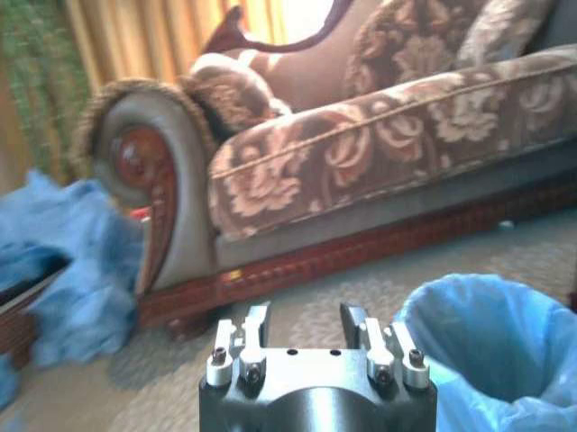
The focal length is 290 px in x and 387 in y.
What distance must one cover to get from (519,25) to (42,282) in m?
1.925

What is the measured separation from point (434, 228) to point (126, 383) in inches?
40.51

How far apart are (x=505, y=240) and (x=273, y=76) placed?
1219mm

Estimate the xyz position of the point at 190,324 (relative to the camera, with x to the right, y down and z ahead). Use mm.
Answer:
(-339, 264, 968)

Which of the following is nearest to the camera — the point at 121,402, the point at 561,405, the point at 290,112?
the point at 561,405

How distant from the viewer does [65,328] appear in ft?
3.173

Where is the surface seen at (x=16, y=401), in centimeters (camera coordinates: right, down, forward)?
(-83.6, 41.8, 88.4)

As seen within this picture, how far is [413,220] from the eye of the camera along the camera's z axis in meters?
0.978

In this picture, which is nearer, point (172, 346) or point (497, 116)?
point (497, 116)

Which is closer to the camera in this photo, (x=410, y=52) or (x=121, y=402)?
(x=121, y=402)

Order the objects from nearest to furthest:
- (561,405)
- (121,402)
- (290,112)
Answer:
(561,405)
(121,402)
(290,112)

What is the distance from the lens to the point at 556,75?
0.877 m

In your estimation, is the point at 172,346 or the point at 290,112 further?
the point at 290,112

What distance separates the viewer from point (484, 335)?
1.530 feet

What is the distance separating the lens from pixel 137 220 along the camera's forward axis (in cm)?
118.6

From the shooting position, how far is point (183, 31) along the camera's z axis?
2180 mm

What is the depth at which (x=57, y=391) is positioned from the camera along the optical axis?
88.5cm

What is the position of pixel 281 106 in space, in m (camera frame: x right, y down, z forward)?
(-0.053, -0.389, 1.362)

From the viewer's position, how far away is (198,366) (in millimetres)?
861

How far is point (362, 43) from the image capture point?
141.8 cm

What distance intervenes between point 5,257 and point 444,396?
138.7 cm

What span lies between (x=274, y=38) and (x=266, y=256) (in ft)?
5.563

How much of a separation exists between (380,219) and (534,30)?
815 millimetres
